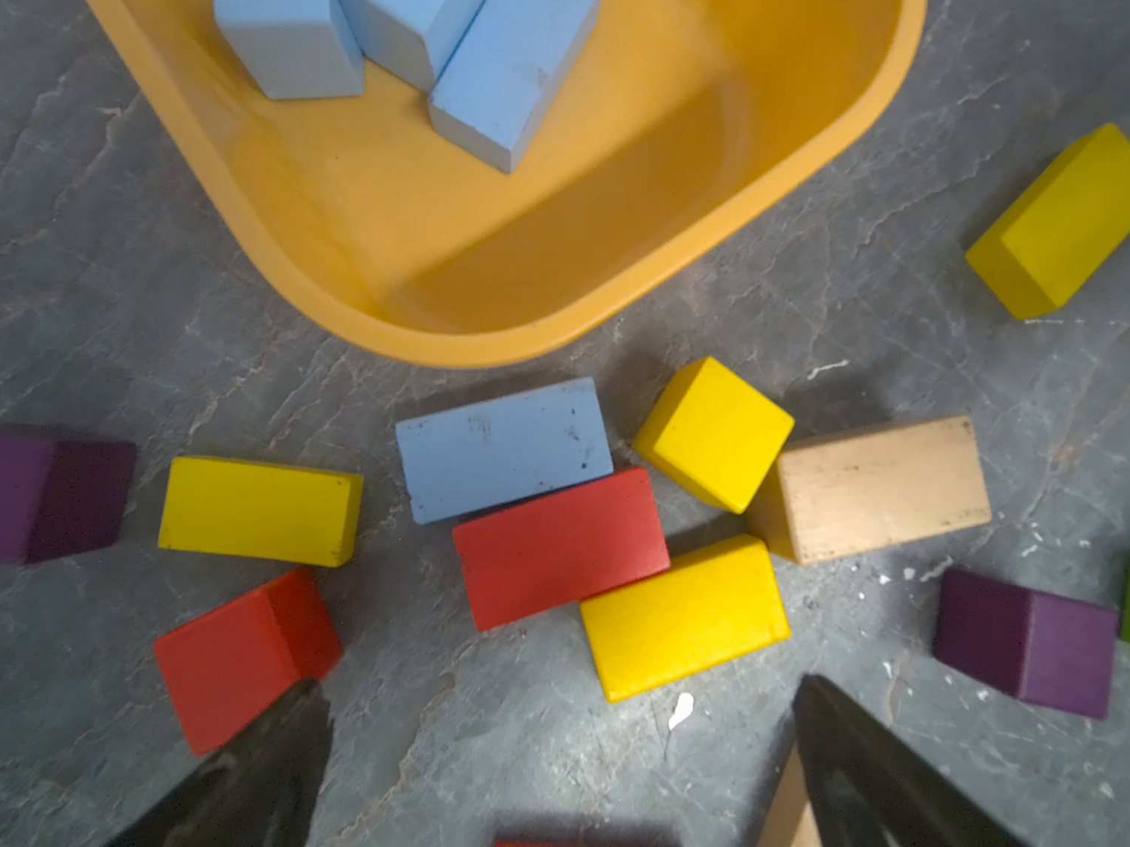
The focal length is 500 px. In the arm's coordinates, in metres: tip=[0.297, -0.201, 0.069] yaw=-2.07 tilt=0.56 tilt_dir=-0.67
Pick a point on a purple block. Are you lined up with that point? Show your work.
Purple block: pixel (20, 491)
Going straight down, the gripper lands at: (542, 605)
Gap right in the image ≈ -0.130 m
Gap up in the image ≈ 0.034 m
Image right, in the arm's axes = (cos(yaw), sin(yaw)) = (cos(-2.07), sin(-2.07)) = (-0.479, -0.878)
Image up, in the arm's axes = (-sin(yaw), cos(yaw)) = (0.878, -0.479)
Move = gap right × image right + gap up × image up = -0.130 × (-0.479, -0.878) + 0.034 × (0.878, -0.479) = (0.092, 0.098) m
Goal = tip + move = (0.297, -0.201) + (0.092, 0.098) = (0.389, -0.103) m
Length of the move = √(0.092² + 0.098²) = 0.134 m
Lined up (within 0.02 m)? 0.134 ≥ 0.02, so no
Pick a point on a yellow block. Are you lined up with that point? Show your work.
Yellow block: pixel (690, 618)
Going straight down, the gripper lands at: (542, 605)
Gap right in the image ≈ 0.044 m
Gap up in the image ≈ -0.005 m
Image right, in the arm's axes = (cos(yaw), sin(yaw)) = (cos(-2.07), sin(-2.07)) = (-0.479, -0.878)
Image up, in the arm's axes = (-sin(yaw), cos(yaw)) = (0.878, -0.479)
Move = gap right × image right + gap up × image up = 0.044 × (-0.479, -0.878) + (-0.005) × (0.878, -0.479) = (-0.025, -0.036) m
Goal = tip + move = (0.297, -0.201) + (-0.025, -0.036) = (0.272, -0.237) m
Length of the move = √((-0.025)² + (-0.036)²) = 0.044 m
Lined up (within 0.02 m)? 0.044 ≥ 0.02, so no
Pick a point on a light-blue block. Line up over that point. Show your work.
Light-blue block: pixel (511, 448)
Going straight down, the gripper lands at: (542, 605)
Gap right in the image ≈ -0.010 m
Gap up in the image ≈ 0.043 m
Image right, in the arm's axes = (cos(yaw), sin(yaw)) = (cos(-2.07), sin(-2.07)) = (-0.479, -0.878)
Image up, in the arm's axes = (-sin(yaw), cos(yaw)) = (0.878, -0.479)
Move = gap right × image right + gap up × image up = -0.010 × (-0.479, -0.878) + 0.043 × (0.878, -0.479) = (0.043, -0.012) m
Goal = tip + move = (0.297, -0.201) + (0.043, -0.012) = (0.340, -0.213) m
Length of the move = √(0.043² + (-0.012)²) = 0.045 m
Lined up already (within 0.02 m)? 0.045 ≥ 0.02, so no
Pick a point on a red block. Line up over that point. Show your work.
Red block: pixel (253, 647)
Going straight down, the gripper lands at: (542, 605)
Gap right in the image ≈ -0.073 m
Gap up in the image ≈ -0.004 m
Image right, in the arm's axes = (cos(yaw), sin(yaw)) = (cos(-2.07), sin(-2.07)) = (-0.479, -0.878)
Image up, in the arm's axes = (-sin(yaw), cos(yaw)) = (0.878, -0.479)
Move = gap right × image right + gap up × image up = -0.073 × (-0.479, -0.878) + (-0.004) × (0.878, -0.479) = (0.031, 0.066) m
Goal = tip + move = (0.297, -0.201) + (0.031, 0.066) = (0.328, -0.135) m
Length of the move = √(0.031² + 0.066²) = 0.073 m
Lined up already (within 0.02 m)? 0.073 ≥ 0.02, so no
